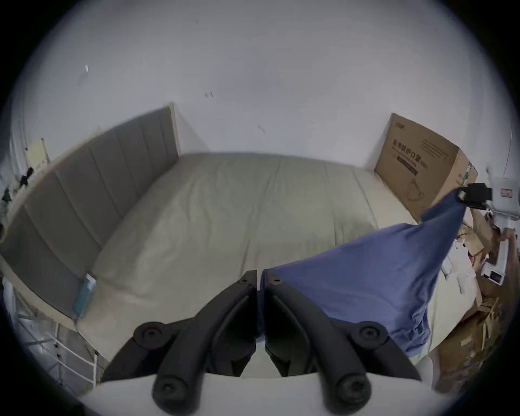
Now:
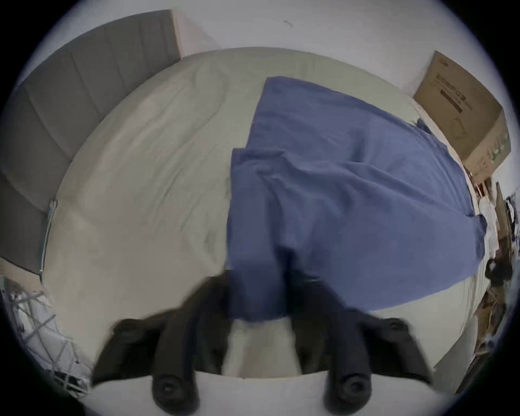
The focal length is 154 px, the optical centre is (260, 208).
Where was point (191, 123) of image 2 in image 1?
[192, 264]
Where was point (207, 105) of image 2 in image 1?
[199, 249]
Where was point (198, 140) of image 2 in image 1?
[197, 278]
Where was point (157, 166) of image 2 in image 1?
[178, 288]
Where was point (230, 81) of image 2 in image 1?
[212, 222]
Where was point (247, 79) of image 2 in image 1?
[223, 221]
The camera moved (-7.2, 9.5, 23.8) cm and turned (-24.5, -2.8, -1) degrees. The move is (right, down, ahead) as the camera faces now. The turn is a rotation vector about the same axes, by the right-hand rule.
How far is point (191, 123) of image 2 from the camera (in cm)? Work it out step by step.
Same point in image 1: (192, 264)
Lens distortion: too large to triangulate
Depth by eye ≈ 18.1 cm
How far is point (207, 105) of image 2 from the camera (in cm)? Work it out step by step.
Same point in image 1: (199, 249)
Lens distortion: too large to triangulate
Depth by eye ≈ 20.1 cm
